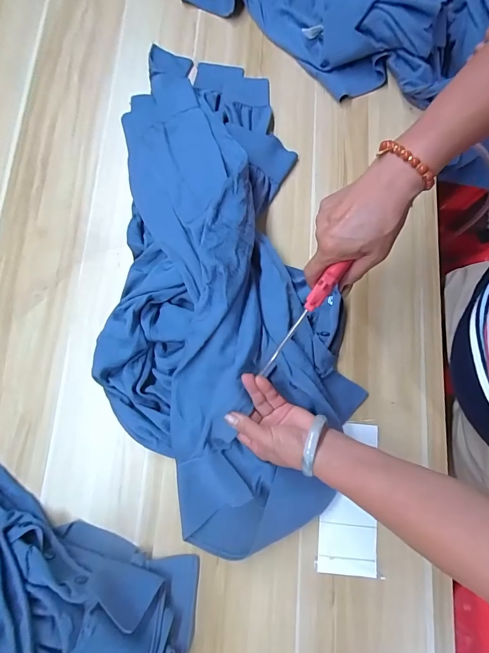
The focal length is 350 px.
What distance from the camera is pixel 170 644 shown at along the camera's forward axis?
0.422m

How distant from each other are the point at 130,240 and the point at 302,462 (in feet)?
1.263

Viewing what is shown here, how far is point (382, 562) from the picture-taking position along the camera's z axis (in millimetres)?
454

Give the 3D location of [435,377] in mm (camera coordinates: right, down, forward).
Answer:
(276, 73, 506)

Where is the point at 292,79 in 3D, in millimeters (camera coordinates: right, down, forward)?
(81, -419, 595)

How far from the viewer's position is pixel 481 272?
0.530m

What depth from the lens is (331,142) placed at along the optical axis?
0.568 m

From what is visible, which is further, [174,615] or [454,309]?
[454,309]

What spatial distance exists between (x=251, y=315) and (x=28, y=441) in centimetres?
35.9

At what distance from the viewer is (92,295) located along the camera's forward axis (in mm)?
520

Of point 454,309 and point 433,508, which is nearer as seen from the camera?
point 433,508

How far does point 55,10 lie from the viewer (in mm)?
604

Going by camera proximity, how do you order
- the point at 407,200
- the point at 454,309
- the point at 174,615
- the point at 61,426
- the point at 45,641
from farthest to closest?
the point at 454,309, the point at 61,426, the point at 174,615, the point at 45,641, the point at 407,200

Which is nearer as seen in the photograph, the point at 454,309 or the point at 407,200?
the point at 407,200

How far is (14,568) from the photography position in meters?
0.411

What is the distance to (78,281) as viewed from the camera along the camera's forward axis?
52.0 cm

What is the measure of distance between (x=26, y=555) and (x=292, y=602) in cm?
34.0

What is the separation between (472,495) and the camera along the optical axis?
1.039ft

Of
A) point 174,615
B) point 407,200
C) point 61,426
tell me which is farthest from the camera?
point 61,426

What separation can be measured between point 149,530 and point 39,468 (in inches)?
6.83

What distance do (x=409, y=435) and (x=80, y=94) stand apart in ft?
2.459

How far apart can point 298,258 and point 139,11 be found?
53.6 cm

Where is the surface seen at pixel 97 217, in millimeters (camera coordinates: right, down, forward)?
(-228, -169, 544)
